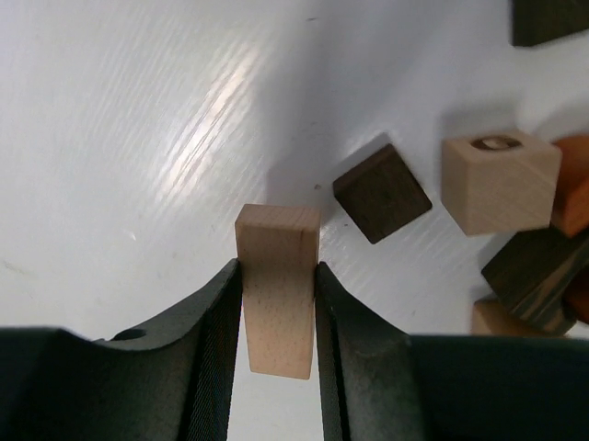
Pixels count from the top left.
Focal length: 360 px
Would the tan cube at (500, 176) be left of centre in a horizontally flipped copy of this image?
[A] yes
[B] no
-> [A] yes
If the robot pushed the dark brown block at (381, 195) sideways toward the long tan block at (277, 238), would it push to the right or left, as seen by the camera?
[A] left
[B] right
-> [A] left
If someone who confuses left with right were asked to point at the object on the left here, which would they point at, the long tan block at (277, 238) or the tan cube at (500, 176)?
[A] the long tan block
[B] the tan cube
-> [B] the tan cube
